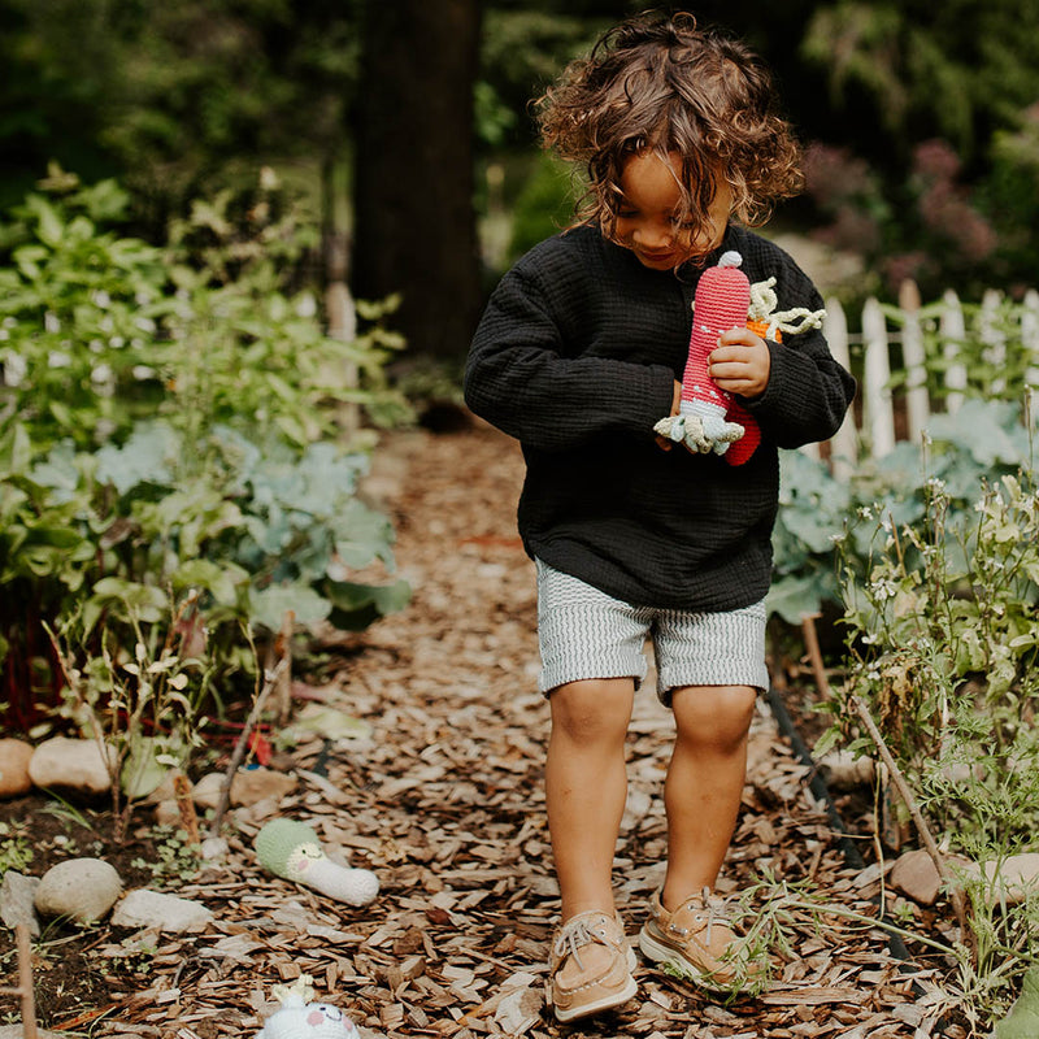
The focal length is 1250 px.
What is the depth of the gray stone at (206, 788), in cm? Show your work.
Edges: (213, 772), (213, 809)
Physical size: about 7.8 cm
Size in the image = 809 - 772 = 37 px
Distance from the camera = focal length * physical size / size in the image = 1250 * 7.8 / 37 = 263.5 cm
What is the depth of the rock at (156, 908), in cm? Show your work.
Edges: (114, 908), (213, 919)
Physical size: about 17.4 cm
Size in the image = sqrt((213 - 114)^2 + (919 - 908)^2) = 100 px
Distance from the camera = focal length * physical size / size in the image = 1250 * 17.4 / 100 = 217.5 cm
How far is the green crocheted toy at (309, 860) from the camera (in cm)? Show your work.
Edges: (258, 833), (377, 893)
Physical size: about 25.1 cm
Size in the image = sqrt((377 - 258)^2 + (893 - 833)^2) = 133 px
Distance from the camera = focal length * physical size / size in the image = 1250 * 25.1 / 133 = 235.9 cm
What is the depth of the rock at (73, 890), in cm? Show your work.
Edges: (36, 890), (121, 890)
Physical size: about 14.9 cm
Size in the image = 121 - 36 = 85 px
Distance from the camera = focal length * physical size / size in the image = 1250 * 14.9 / 85 = 219.1 cm
